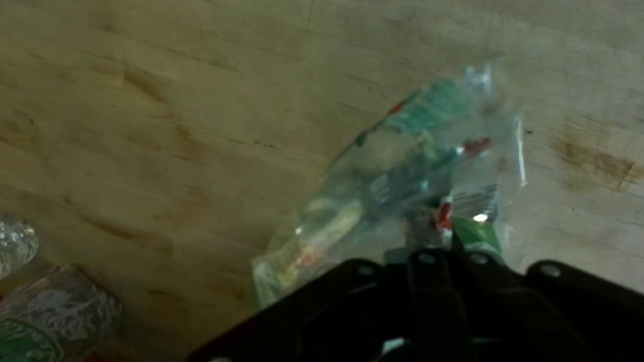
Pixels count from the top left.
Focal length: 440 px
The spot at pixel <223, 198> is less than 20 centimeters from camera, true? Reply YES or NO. NO
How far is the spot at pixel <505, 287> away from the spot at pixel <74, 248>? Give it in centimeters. 49.7 centimeters
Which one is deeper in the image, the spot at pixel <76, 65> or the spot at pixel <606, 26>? the spot at pixel <76, 65>
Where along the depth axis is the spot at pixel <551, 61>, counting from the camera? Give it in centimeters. 29.6 centimeters
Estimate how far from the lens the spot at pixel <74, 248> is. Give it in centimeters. 48.8 centimeters
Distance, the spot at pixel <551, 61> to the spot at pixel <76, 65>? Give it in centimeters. 38.2 centimeters
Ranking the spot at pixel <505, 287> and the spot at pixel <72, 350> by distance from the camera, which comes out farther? the spot at pixel <72, 350>
